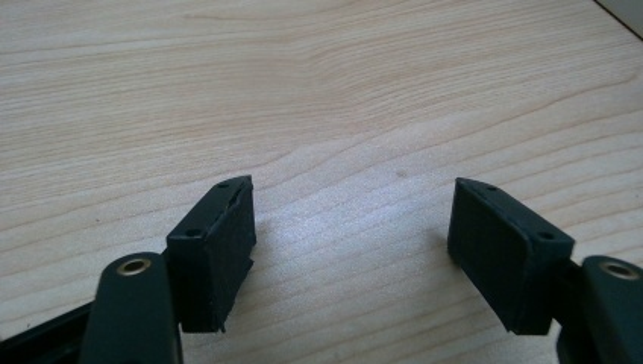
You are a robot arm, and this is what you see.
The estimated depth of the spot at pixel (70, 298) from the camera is 10.1 cm.
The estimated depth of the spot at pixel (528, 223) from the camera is 6.8 cm.
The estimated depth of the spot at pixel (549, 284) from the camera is 6.5 cm.
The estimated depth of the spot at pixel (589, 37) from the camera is 16.1 cm.
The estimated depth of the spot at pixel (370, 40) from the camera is 15.9 cm.
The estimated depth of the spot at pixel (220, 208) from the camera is 7.5 cm.
